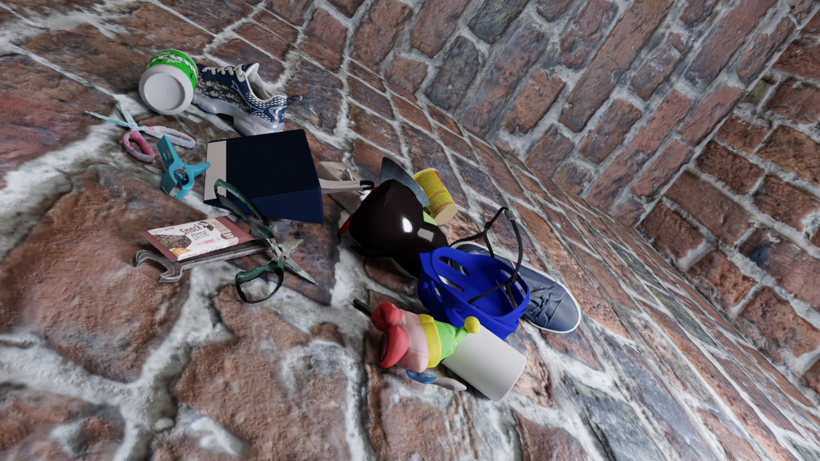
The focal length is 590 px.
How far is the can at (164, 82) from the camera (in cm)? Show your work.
Opposite edges: (168, 49), (168, 114)
Physical size: about 11.8 cm
Size in pixels = 114 - 49 = 65 px
Depth = focal length * physical size / size in pixels = 590 * 11.8 / 65 = 107.1 cm
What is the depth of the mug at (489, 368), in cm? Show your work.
Opposite edges: (458, 343), (514, 384)
Physical size: about 10.3 cm
Size in pixels = sqrt((514 - 458)^2 + (384 - 343)^2) = 69 px
Depth = focal length * physical size / size in pixels = 590 * 10.3 / 69 = 88.1 cm
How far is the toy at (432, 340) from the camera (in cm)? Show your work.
Opposite edges: (374, 309), (477, 332)
Physical size: about 14.0 cm
Size in pixels = sqrt((477 - 374)^2 + (332 - 309)^2) = 106 px
Depth = focal length * physical size / size in pixels = 590 * 14.0 / 106 = 77.9 cm
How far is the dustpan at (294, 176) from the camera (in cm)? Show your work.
Opposite edges: (207, 161), (371, 183)
Physical size: about 28.1 cm
Size in pixels = sqrt((371 - 207)^2 + (183 - 161)^2) = 165 px
Depth = focal length * physical size / size in pixels = 590 * 28.1 / 165 = 100.5 cm
